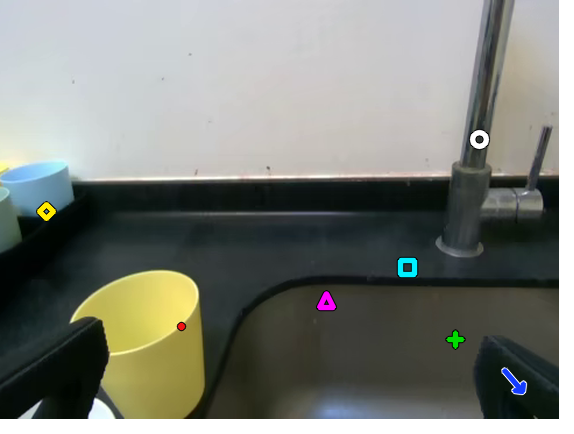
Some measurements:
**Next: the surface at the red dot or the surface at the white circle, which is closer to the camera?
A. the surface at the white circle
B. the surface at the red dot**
B.

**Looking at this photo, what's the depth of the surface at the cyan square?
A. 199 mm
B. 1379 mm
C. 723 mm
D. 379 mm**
D.

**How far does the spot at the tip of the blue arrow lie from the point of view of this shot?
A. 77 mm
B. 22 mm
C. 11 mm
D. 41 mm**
A.

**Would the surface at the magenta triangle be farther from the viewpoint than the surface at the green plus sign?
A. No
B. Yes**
B.

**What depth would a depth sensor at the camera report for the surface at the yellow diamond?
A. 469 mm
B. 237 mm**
A.

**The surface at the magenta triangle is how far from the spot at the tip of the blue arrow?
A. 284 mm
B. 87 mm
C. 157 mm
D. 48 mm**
A.

